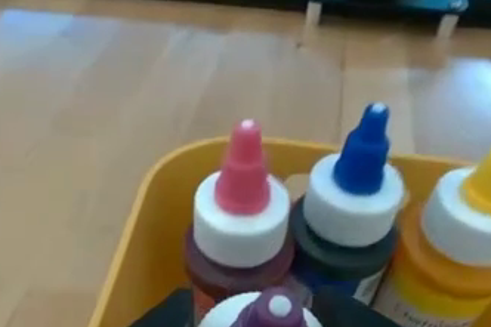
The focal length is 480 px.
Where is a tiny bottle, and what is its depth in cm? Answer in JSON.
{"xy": [238, 243], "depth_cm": 12.5}
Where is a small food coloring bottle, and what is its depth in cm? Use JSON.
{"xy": [465, 233], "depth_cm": 13.0}
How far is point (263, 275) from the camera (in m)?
0.135
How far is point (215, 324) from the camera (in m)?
0.089
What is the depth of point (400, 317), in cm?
16.0
